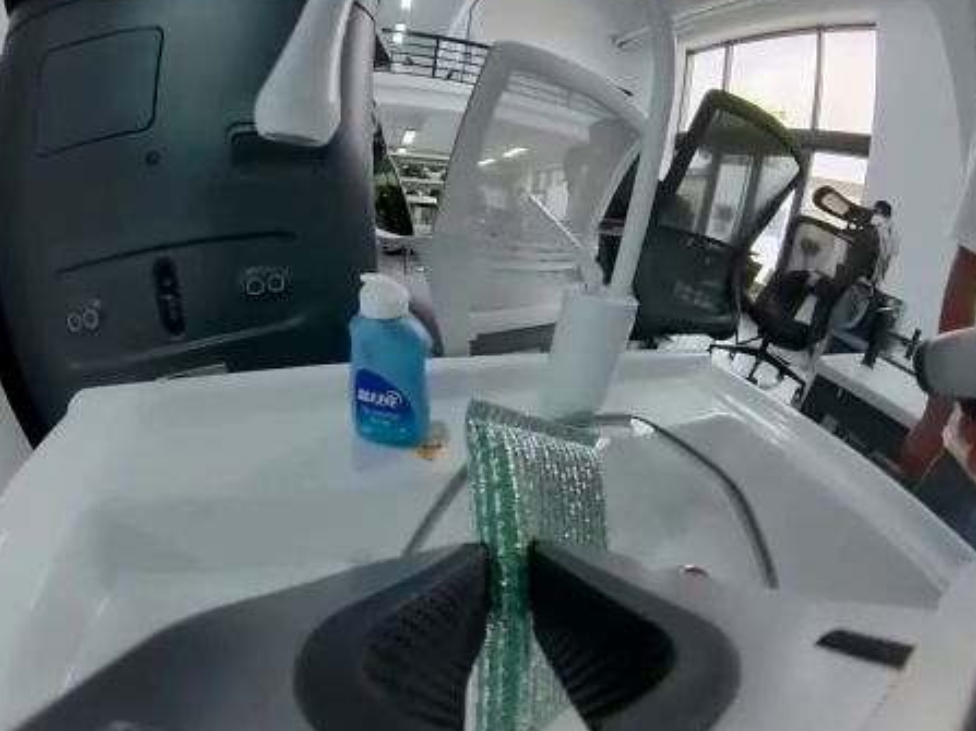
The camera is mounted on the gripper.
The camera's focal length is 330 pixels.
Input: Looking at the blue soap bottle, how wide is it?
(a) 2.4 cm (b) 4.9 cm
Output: (b)
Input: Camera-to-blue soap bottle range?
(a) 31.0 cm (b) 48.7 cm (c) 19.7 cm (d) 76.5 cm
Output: (c)
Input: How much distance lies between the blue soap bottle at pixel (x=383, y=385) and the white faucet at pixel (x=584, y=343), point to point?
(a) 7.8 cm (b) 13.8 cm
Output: (b)
